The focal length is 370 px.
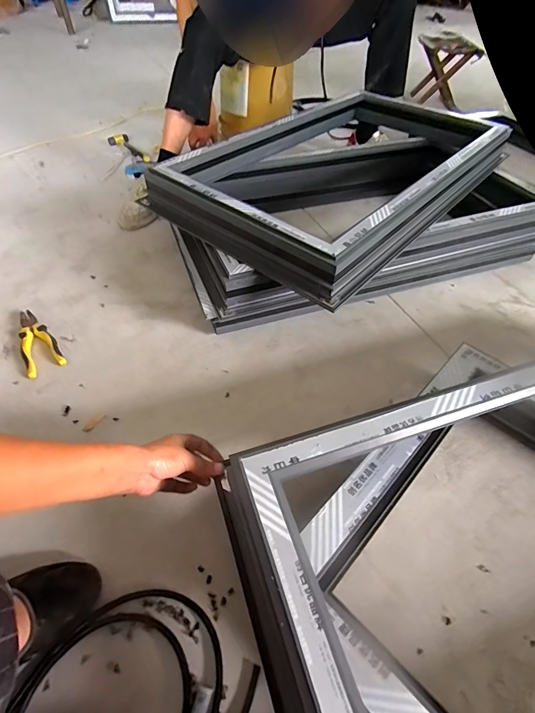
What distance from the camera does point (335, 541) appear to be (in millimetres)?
457

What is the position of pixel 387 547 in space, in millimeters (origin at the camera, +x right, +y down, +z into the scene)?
(174, 277, 529)

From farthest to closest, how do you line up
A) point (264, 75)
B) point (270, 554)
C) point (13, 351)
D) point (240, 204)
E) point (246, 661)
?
point (264, 75)
point (13, 351)
point (240, 204)
point (246, 661)
point (270, 554)

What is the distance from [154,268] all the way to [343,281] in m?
0.550

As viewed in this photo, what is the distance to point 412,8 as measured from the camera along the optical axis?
1.049 meters

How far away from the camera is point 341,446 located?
0.456 metres

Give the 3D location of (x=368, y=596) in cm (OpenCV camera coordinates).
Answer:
(13.6, 32.4, 49.2)

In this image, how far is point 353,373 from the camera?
737mm

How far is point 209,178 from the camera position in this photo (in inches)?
36.11

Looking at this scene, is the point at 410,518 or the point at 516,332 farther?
the point at 516,332

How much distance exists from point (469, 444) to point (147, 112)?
1.737 meters

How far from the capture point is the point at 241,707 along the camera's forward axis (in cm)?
41.4

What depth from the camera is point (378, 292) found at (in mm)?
877

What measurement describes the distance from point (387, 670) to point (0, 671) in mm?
373

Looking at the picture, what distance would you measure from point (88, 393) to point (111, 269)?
403mm

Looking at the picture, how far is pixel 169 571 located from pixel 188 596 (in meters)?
0.041

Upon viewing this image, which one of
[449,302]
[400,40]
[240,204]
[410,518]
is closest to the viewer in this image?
[410,518]

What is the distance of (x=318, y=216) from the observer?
114.8 centimetres

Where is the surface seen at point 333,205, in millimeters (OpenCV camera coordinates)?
(212, -485, 1172)

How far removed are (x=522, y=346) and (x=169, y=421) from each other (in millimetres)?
752

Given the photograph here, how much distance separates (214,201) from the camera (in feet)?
2.320

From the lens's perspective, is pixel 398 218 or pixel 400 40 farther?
pixel 400 40

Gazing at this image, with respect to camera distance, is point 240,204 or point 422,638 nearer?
point 422,638
